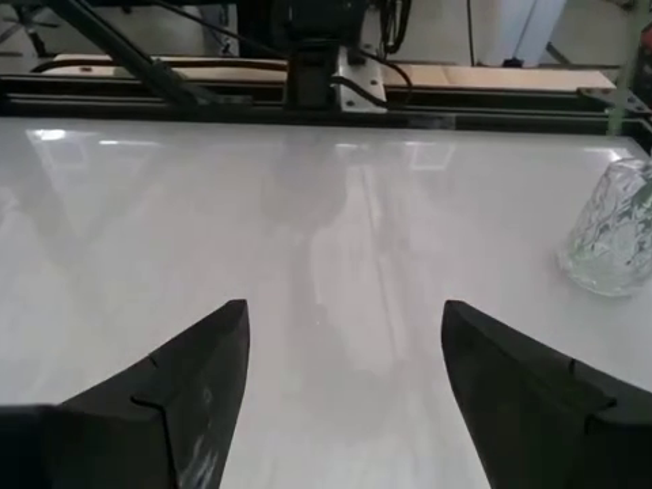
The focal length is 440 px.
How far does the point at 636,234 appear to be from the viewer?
0.30 m

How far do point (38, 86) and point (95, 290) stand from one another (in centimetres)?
33.9

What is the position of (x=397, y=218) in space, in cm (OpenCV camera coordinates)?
(6.1, -2.3, 38.6)

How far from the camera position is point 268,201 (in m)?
0.39

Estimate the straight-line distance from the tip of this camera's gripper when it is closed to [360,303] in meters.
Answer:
0.21

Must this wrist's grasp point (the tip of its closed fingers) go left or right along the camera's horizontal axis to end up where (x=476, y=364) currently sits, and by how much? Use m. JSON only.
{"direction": "right", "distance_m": 0.024}

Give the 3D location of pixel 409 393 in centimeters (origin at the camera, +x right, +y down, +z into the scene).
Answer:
(5.0, 9.0, 26.8)

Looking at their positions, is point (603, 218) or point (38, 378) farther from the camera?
point (603, 218)

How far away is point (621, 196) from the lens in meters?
0.31

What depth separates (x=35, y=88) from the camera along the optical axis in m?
0.50

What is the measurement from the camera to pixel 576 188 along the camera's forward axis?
0.43 metres

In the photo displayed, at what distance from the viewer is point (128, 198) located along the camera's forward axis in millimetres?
387

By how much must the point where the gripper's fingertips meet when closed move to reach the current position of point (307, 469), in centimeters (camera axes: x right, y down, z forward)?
(-1.6, 10.0, 12.3)

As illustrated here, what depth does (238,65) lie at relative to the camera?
1.890 feet

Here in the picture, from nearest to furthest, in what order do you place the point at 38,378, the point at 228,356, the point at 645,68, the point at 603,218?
the point at 228,356, the point at 38,378, the point at 603,218, the point at 645,68

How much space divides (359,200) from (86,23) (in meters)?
0.32

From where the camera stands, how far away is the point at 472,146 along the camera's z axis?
47.6 cm

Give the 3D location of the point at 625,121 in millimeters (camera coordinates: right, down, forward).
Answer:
(335, -138, 505)

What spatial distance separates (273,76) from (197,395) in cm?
53.7

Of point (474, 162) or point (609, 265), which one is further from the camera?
point (474, 162)

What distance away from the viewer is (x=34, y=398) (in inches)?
9.89

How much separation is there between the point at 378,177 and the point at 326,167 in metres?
0.05

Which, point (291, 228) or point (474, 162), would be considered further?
point (474, 162)

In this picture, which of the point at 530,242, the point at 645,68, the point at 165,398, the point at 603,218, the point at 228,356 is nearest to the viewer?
the point at 165,398

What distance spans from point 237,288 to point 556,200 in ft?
0.99

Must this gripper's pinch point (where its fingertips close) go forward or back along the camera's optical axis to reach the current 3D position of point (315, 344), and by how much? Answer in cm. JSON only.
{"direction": "forward", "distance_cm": 18.0}

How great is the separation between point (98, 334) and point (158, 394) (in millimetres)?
261
